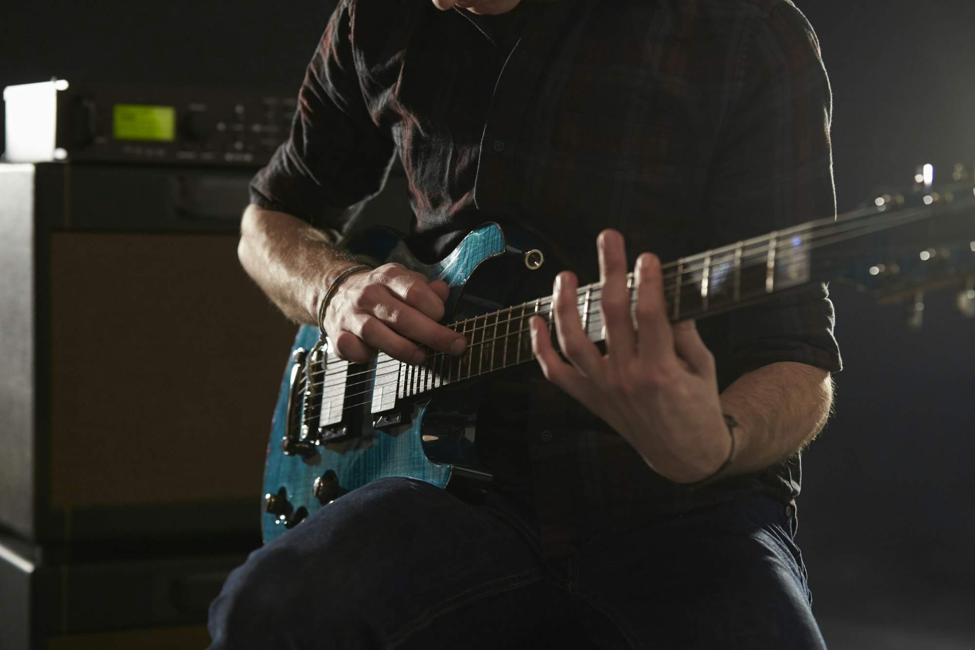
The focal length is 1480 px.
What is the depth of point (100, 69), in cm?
235.7
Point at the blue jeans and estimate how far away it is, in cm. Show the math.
Location: (512, 585)
Opposite edges: (224, 585), (804, 581)
Size in the image = sqrt((804 - 224)**2 + (585 - 581)**2) = 580 px
True size ~ 51.6 cm
Distance from the camera = focal length * true size / size in the image = 1480 * 51.6 / 580 = 131.7 cm
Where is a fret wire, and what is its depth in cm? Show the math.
Location: (506, 339)
Opposite edges: (503, 367), (510, 307)
Size in the image = sqrt((510 - 503)**2 + (367 - 307)**2) = 60 px
True size ~ 5.4 cm
Distance from the camera = focal length * true size / size in the image = 1480 * 5.4 / 60 = 133.2 cm
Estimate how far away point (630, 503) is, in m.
1.382
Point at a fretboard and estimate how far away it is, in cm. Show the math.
Location: (680, 294)
Opposite edges: (376, 384), (832, 224)
Size in the image = sqrt((832 - 376)**2 + (384 - 224)**2) = 483 px
True size ~ 39.3 cm
Distance from the camera = focal length * true size / size in the image = 1480 * 39.3 / 483 = 120.4 cm
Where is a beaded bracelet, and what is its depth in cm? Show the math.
Location: (332, 293)
Opposite edges: (318, 328), (359, 265)
Size in the image = sqrt((359 - 318)**2 + (328 - 265)**2) = 75 px
True size ~ 7.7 cm
Distance from the camera = focal length * true size / size in the image = 1480 * 7.7 / 75 = 151.9 cm
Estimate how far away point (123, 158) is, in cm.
198.5
